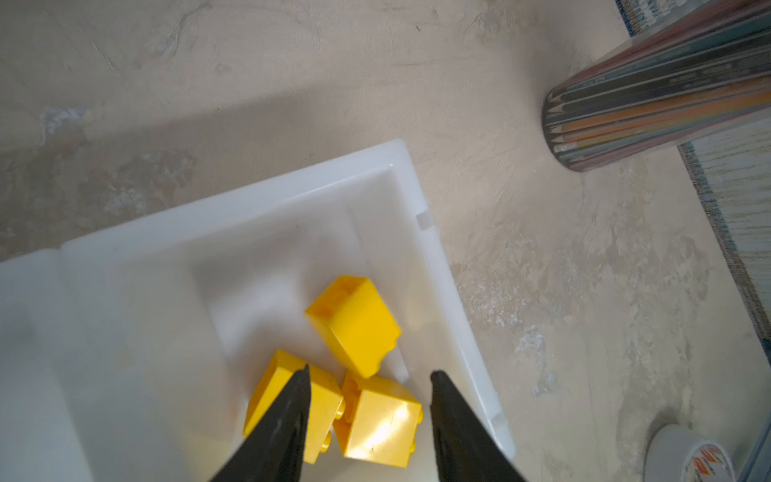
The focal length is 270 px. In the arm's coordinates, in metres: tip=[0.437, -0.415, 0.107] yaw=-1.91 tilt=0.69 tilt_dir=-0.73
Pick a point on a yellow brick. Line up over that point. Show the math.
Yellow brick: pixel (349, 315)
Spot straight below the gripper: (343, 356)
Gap right in the image ≈ 0.003 m
Gap up in the image ≈ 0.019 m
Image right, in the arm's axes = (cos(yaw), sin(yaw)) = (cos(-1.91), sin(-1.91)) = (-0.333, -0.943)
Image up, in the arm's axes = (-sin(yaw), cos(yaw)) = (0.943, -0.333)
Move = gap right × image right + gap up × image up = 0.003 × (-0.333, -0.943) + 0.019 × (0.943, -0.333) = (0.017, -0.009) m
Target = tip + move = (0.437, -0.415) + (0.017, -0.009) = (0.454, -0.424) m
Distance to move = √(0.017² + (-0.009)²) = 0.019 m
Lined up to begin with (within 0.02 m)? 0.019 < 0.02, so yes
